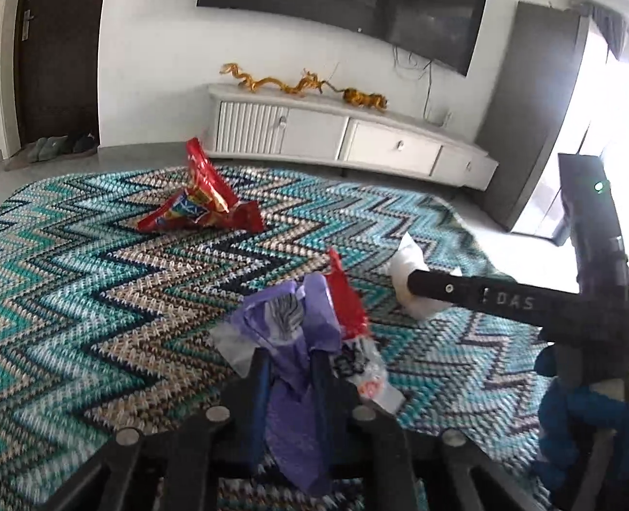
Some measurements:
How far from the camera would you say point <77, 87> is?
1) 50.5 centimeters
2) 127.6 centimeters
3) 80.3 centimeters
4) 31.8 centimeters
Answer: 2
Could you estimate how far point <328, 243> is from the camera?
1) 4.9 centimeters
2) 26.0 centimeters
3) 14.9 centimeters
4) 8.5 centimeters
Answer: 2
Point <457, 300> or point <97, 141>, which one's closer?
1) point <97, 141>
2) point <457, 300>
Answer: 2
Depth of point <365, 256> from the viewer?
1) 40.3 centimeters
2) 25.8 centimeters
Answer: 2
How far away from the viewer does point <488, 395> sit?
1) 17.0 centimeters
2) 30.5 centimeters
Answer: 1
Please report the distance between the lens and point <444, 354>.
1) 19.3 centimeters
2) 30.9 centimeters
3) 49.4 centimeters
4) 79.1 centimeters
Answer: 1
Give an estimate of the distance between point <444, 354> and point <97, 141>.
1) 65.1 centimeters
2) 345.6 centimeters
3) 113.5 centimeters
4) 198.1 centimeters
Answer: 4
